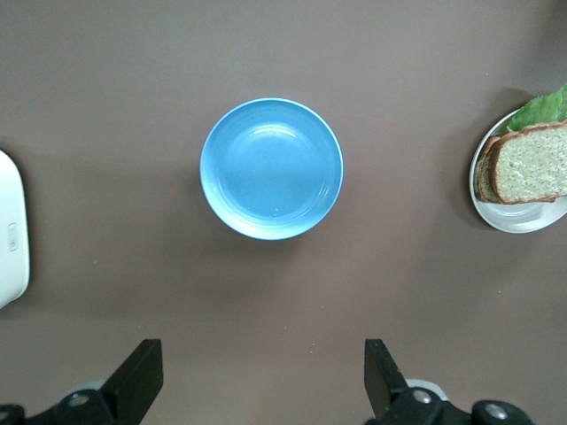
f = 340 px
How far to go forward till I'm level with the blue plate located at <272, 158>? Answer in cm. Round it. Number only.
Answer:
34
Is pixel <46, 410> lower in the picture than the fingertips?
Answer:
yes
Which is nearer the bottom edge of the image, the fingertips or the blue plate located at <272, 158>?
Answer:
the fingertips
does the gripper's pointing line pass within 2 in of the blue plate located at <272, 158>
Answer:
no
